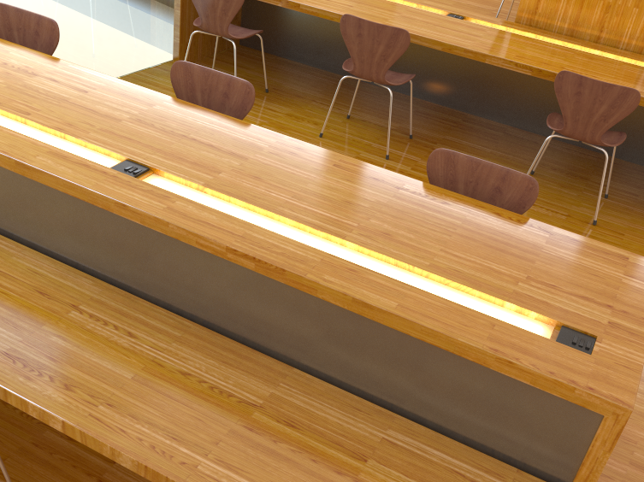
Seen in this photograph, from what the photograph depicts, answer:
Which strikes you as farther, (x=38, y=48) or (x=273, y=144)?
(x=38, y=48)

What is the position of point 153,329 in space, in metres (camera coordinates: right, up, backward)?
(-0.50, -0.26, -2.22)

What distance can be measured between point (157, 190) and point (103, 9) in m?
2.44

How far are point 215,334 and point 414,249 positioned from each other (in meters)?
0.64

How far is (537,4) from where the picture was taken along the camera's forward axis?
450 cm

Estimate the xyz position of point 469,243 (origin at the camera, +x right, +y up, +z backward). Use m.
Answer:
(0.44, -0.01, -2.27)

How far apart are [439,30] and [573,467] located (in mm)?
2896

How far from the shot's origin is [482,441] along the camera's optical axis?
6.50 ft

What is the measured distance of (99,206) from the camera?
226cm

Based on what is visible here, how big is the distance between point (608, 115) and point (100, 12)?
9.09 feet

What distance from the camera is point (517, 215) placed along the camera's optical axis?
2470mm

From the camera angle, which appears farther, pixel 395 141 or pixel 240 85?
pixel 395 141

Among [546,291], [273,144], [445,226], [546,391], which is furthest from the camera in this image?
[273,144]

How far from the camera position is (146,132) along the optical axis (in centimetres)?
262

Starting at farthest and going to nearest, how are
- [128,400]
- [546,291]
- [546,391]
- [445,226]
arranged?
[445,226] → [546,291] → [128,400] → [546,391]

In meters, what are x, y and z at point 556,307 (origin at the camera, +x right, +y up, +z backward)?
(0.63, -0.18, -2.05)

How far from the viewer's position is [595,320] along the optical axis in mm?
2019

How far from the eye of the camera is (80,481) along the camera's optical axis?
2.45 m

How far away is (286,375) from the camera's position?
2130 mm

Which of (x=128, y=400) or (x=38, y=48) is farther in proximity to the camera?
(x=38, y=48)

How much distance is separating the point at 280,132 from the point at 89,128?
1785 mm

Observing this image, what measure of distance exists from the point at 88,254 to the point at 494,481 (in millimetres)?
1394

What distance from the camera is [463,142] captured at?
4.50m
